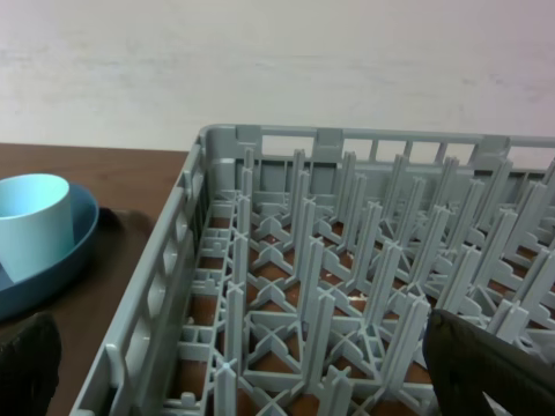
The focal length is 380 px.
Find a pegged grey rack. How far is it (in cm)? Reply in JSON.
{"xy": [285, 339], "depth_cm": 28.4}
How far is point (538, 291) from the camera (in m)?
0.30
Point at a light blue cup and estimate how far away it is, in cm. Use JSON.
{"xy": [17, 231], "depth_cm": 28.5}
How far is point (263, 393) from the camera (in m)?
0.24
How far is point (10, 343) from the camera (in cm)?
7.6
